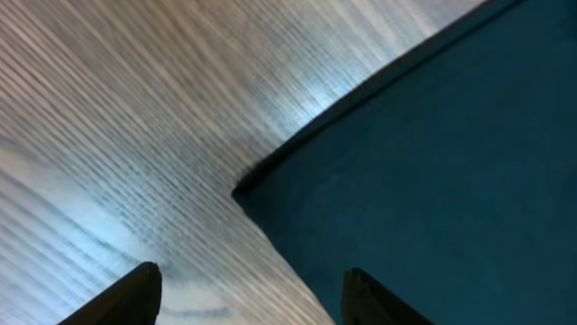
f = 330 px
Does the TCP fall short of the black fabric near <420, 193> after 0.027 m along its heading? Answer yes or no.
yes
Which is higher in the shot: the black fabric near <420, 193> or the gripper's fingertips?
the black fabric near <420, 193>
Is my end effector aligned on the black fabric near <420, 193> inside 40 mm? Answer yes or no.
no
